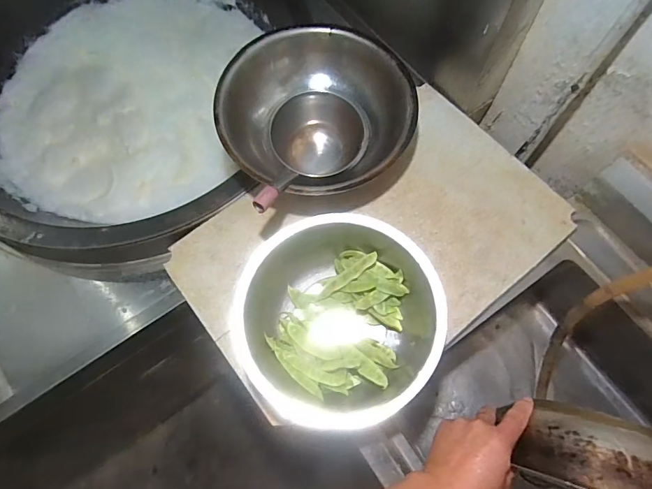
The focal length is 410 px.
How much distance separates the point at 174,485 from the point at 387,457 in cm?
91.0

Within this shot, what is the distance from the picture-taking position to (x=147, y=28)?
944 mm

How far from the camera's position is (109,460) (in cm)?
123.9

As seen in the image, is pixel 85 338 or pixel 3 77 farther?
pixel 3 77

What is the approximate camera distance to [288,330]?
1.966 ft

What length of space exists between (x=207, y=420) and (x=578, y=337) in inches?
39.98

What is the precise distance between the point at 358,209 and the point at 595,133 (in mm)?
400

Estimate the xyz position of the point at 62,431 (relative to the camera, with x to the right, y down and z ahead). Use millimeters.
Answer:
(-819, 581, 1263)

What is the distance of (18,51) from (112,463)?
114.1 centimetres

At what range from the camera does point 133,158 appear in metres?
0.838

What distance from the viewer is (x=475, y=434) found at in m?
0.437

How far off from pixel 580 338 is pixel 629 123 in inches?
16.28

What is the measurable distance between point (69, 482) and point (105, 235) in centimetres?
100.1

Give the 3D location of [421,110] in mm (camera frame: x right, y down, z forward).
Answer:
(180, -252, 767)

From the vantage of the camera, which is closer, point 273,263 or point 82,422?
point 273,263

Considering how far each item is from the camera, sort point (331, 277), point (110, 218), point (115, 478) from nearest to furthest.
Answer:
point (331, 277) → point (110, 218) → point (115, 478)

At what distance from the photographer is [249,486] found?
1.182m

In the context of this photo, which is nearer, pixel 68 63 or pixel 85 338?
pixel 85 338

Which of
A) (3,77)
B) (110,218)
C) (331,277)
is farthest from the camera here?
(3,77)

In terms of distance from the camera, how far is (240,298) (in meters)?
0.559

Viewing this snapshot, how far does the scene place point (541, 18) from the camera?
61.7 centimetres

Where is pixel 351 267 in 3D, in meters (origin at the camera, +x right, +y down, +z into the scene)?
(0.040, 0.035, 0.631)

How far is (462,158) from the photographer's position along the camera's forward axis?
73.5 cm
